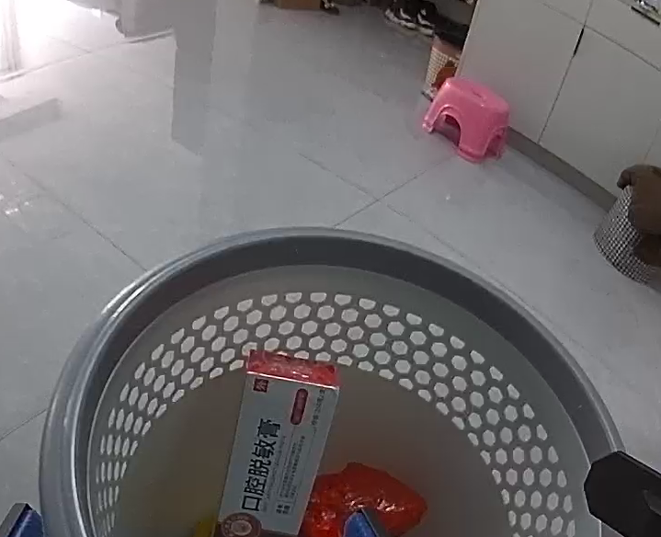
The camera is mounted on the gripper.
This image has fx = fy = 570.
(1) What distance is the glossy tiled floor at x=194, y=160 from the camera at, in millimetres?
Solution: ~1703 mm
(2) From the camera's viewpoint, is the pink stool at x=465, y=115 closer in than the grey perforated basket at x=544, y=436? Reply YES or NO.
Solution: NO
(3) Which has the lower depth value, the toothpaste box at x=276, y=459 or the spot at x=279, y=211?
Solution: The toothpaste box at x=276, y=459
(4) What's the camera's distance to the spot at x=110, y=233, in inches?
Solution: ~53.9 in
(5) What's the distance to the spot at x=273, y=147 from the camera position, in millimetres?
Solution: ~1856 mm
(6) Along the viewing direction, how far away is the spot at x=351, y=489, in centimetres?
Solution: ~35.1 cm
